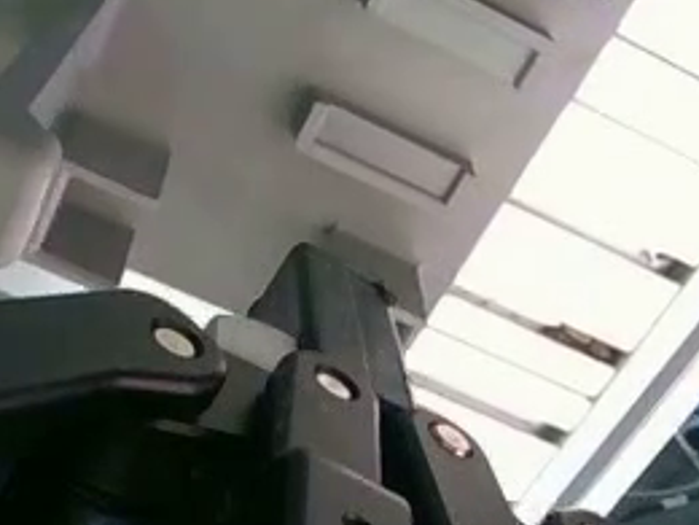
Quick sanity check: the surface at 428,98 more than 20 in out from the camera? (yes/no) no
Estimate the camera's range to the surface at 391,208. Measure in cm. 36.6 cm
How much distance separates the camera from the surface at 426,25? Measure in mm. 331 mm
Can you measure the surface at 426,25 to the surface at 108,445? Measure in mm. 245 mm
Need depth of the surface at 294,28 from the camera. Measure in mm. 337 mm
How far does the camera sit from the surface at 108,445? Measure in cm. 10.8 cm
